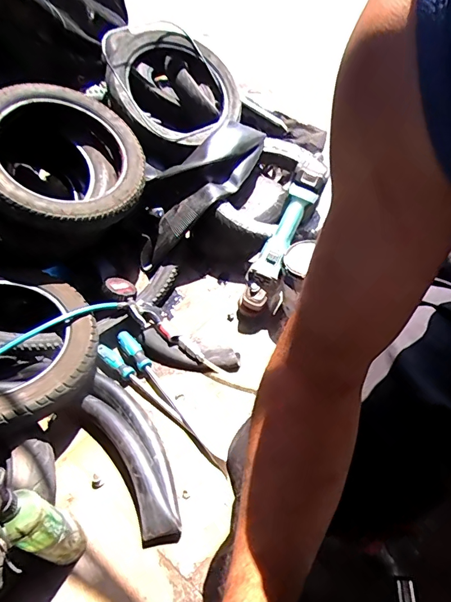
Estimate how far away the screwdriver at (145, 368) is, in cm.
80.9
